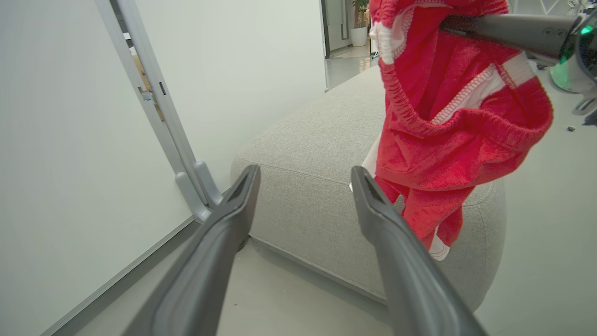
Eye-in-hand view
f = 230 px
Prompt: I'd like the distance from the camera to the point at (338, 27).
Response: 444.8 centimetres.

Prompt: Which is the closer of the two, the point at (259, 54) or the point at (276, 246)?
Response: The point at (276, 246).

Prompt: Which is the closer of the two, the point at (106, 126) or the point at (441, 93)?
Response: The point at (441, 93).

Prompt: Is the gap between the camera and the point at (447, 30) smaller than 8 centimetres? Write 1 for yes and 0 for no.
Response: 0

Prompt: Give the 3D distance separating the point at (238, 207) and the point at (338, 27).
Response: 517.0 centimetres.

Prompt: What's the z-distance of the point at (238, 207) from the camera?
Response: 8.0 centimetres.

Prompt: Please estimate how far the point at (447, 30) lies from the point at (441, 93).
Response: 4.5 centimetres.

